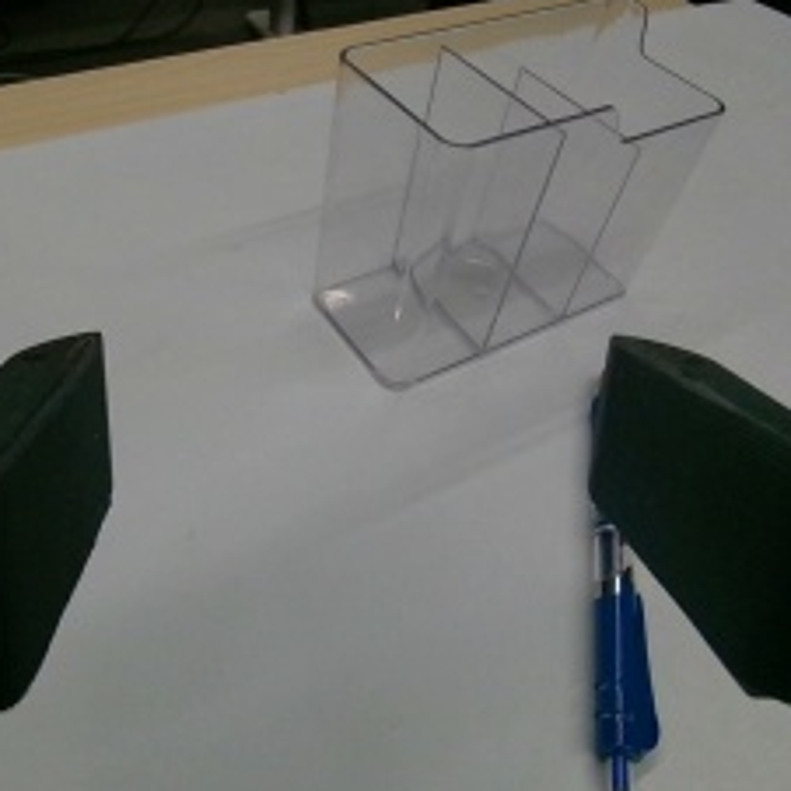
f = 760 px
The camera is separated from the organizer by 20.9 cm.
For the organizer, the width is 13.3 cm.
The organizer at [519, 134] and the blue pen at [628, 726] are 16.0 cm apart.
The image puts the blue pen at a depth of 19.5 cm.
